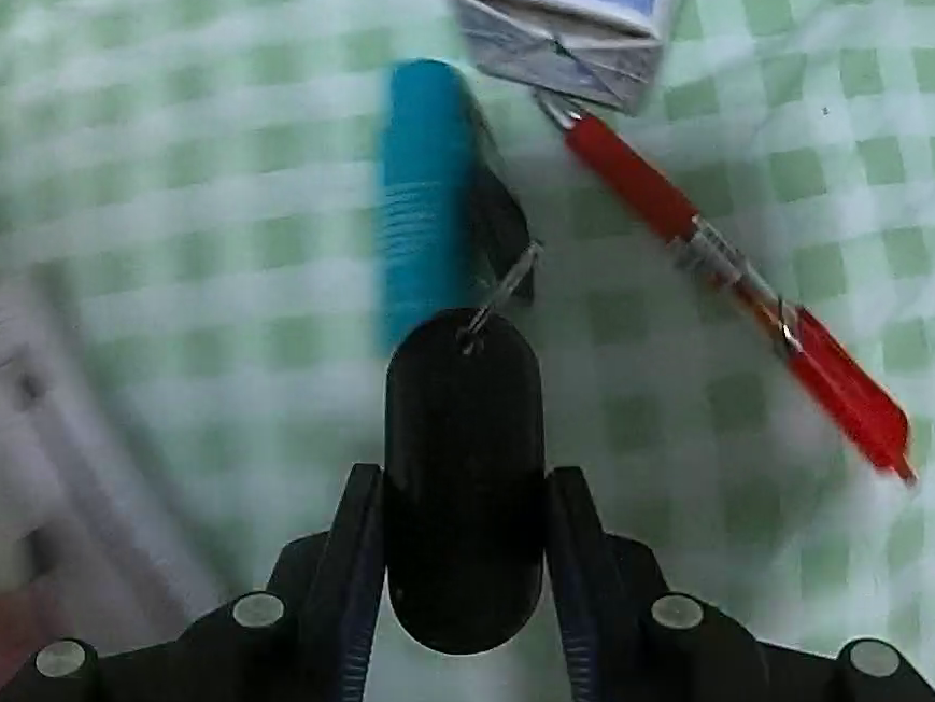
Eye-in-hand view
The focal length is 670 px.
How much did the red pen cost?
I can't tell the pen's price from this photo.
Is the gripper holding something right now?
Yes, it is.
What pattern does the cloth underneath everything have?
Green and white checks
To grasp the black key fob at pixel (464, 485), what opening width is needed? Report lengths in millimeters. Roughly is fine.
29
